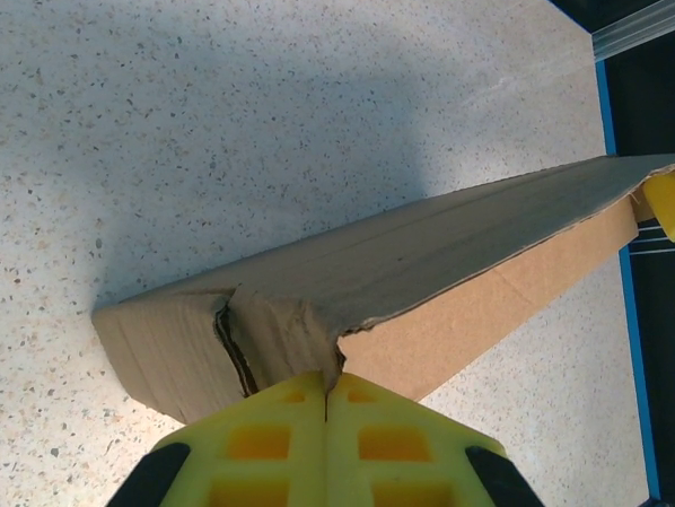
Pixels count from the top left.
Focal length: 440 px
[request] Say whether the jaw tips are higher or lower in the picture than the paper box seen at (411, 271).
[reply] lower
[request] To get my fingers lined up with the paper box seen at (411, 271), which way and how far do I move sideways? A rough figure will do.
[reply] 2 centimeters to the right
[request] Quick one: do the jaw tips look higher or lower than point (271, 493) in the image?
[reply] higher
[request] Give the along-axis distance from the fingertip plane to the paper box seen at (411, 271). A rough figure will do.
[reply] 4 centimeters
